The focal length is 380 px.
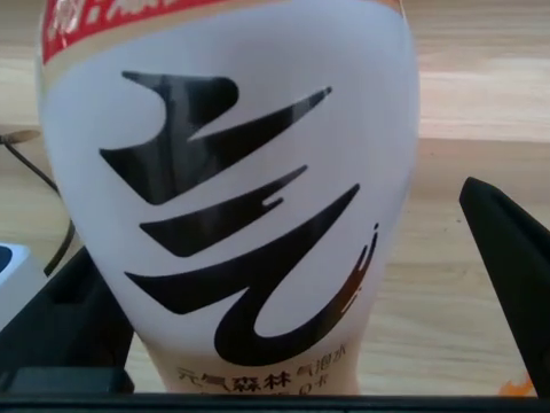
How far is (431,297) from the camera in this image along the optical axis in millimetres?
223

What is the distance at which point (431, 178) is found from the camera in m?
0.34

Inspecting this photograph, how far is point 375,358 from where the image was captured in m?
0.19

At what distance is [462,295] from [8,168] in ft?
1.46

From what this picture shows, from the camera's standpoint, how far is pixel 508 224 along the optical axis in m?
0.09

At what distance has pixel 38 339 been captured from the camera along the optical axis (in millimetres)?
69

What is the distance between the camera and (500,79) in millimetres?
360

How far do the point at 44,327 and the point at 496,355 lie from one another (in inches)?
7.99

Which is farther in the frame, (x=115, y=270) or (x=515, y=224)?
(x=515, y=224)

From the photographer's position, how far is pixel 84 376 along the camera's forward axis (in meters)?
0.06

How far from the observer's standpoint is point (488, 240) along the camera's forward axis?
10.0 cm

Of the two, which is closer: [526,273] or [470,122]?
[526,273]

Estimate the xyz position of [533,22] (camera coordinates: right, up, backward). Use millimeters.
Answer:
(232, 165, -325)

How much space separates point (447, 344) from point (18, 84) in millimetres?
559

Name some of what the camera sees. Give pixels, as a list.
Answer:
- bottle [235,195]

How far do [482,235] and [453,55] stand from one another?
31.5 cm

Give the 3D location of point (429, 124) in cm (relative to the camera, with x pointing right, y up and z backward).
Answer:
(16.7, 8.8, -40.0)

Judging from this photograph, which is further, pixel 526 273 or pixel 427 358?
pixel 427 358
